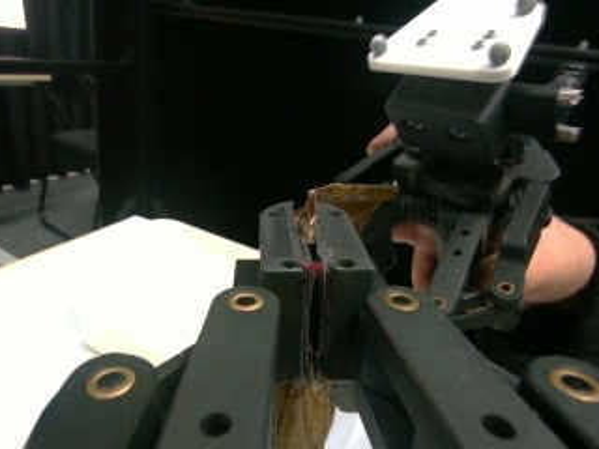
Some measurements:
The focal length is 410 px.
How far off is the packet at [358, 197] from whoever took this picture, in centimeters? Roughly is fine. Use a full sentence.
The estimated depth of the packet at [358, 197] from the camera is 19cm.
Which object, the point at [17, 122] or the point at [362, 363], has more distance to the camera? Use a full sentence.
Comparing the point at [362, 363] and the point at [17, 122], the more distant object is the point at [17, 122].
From where the camera is, is the point at [25, 240] the more distant one compared to the point at [418, 333]?
Yes.
What is the range offset of the point at [124, 337] behind the point at [369, 395], in centimeters? Roughly is fine. Use a full sentence.
Taking the point at [369, 395] as the reference, the point at [124, 337] is farther away by 26cm.
What's the camera depth reading for the point at [126, 167], in centimeters? Roughly is fine. Use a full sentence.
From the lens, the point at [126, 167] is about 146cm away.
Estimate, in the real 3D scene, the distance from the packet at [358, 197] to the point at [25, 240]. (Unit: centimeters) Roughly is fine. Use a full sentence.
The straight-line distance between the packet at [358, 197] and the point at [25, 240] is 205cm.
